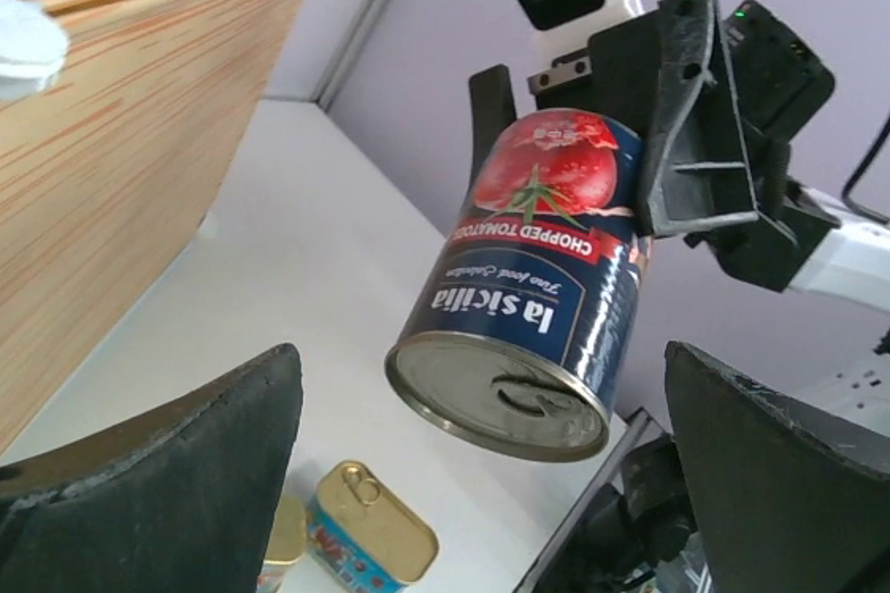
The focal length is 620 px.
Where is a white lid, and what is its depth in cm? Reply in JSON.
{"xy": [21, 45], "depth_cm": 15.4}
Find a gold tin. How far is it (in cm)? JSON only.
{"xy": [286, 546], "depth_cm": 39.5}
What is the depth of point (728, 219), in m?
0.24
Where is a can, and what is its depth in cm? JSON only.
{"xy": [508, 351], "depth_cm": 17.3}
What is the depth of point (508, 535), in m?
0.58
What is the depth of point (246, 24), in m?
0.39
